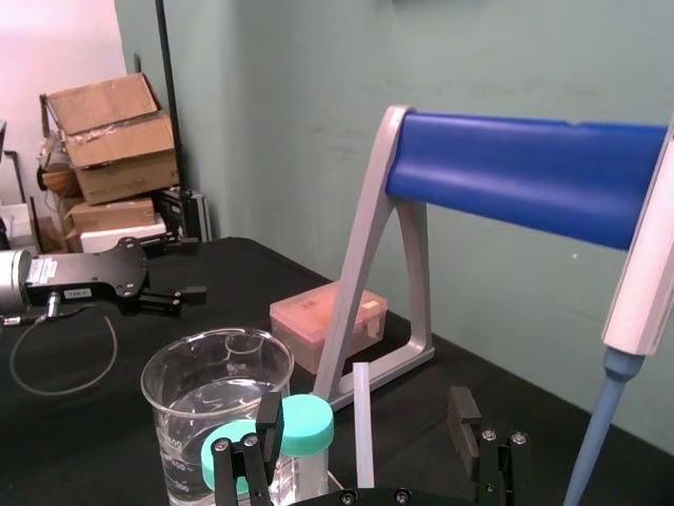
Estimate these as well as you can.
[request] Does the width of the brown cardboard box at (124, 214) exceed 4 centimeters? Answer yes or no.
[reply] Yes.
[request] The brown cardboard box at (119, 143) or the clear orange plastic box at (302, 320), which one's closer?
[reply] The clear orange plastic box.
